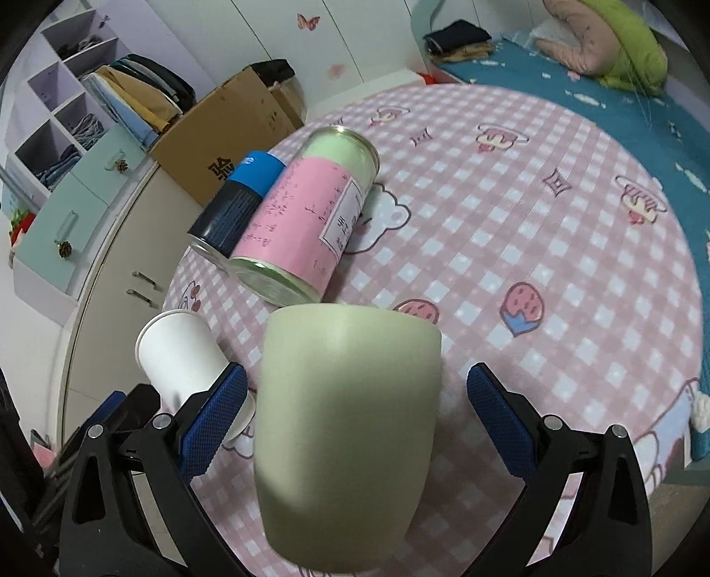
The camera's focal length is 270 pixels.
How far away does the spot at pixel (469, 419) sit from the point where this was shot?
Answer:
Maybe 11.9 cm.
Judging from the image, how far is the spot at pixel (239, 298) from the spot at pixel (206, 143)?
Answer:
Roughly 86.6 cm in a straight line.
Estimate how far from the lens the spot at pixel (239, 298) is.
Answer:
Close to 23.6 cm.
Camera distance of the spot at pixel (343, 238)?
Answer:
That's 17.8 cm.
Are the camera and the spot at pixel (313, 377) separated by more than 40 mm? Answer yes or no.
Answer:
Yes
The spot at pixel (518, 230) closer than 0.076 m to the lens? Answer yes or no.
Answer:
No
